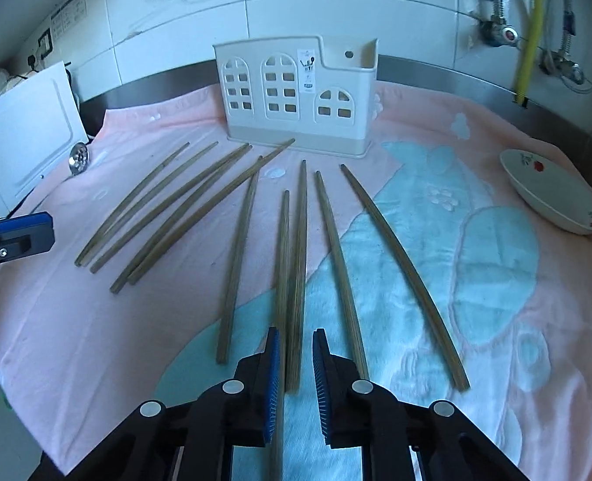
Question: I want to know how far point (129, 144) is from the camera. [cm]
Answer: 39.2

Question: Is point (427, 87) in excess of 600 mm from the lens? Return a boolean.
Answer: false

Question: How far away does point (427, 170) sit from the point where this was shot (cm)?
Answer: 28.0

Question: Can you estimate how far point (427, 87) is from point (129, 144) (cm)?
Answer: 49.7

